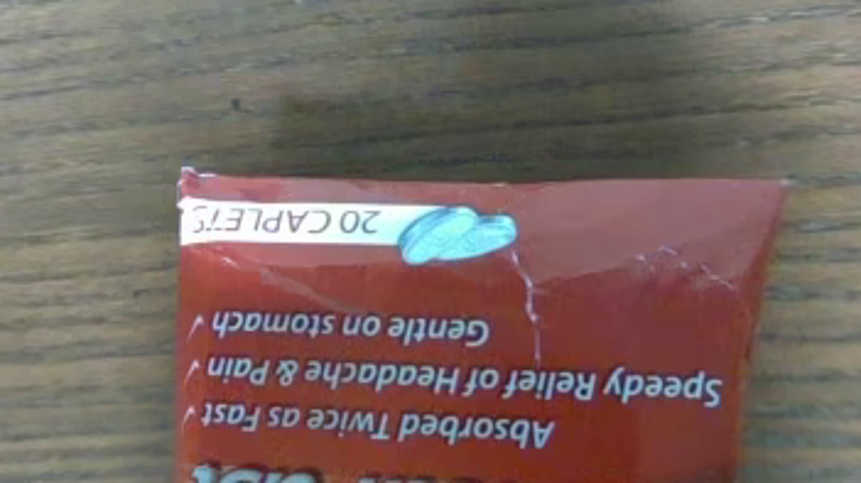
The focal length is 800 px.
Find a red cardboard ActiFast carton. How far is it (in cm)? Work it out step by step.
Pixel: (462, 344)
Endpoints: (179, 447), (736, 456)
Span in the image = √((736 − 179)² + (456 − 447)²) = 557 px
Real span ≈ 5.2 cm
Distance from the camera = focal length × real span ÷ span in the image = 800 × 5.2 ÷ 557 = 7.5 cm
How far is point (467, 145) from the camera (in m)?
0.129
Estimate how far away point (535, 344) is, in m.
0.074
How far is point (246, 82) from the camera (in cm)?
13.6
